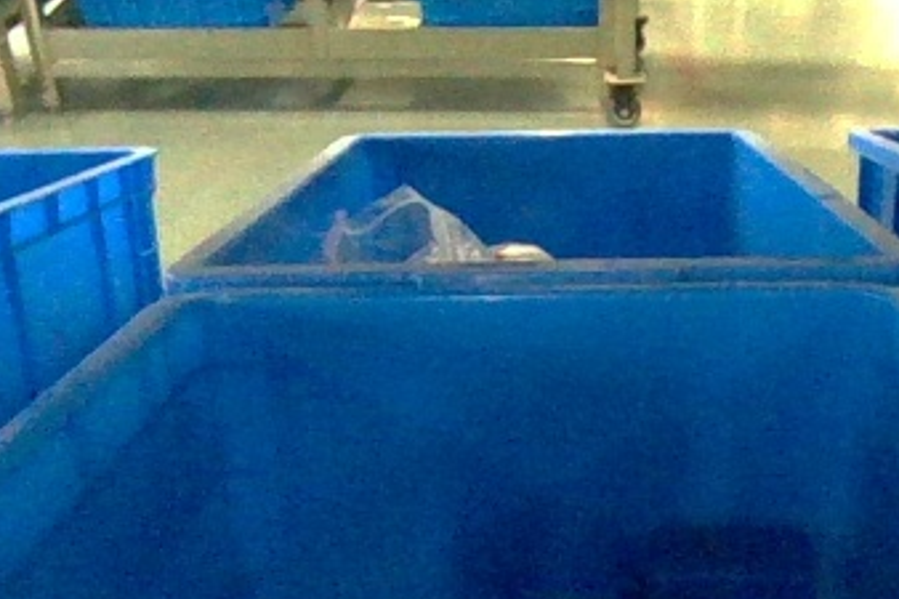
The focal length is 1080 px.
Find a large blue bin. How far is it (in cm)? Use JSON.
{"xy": [613, 238], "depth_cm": 92.5}
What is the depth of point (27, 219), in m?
0.689
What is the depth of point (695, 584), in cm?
45.7
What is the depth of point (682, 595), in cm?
45.8
